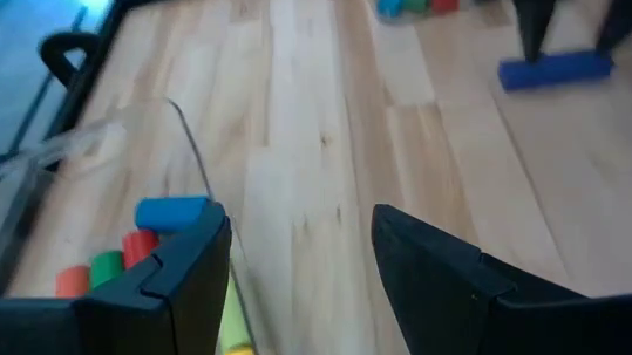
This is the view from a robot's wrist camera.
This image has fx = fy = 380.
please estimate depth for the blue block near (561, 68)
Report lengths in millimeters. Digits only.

304

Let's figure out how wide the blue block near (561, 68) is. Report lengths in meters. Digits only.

0.023

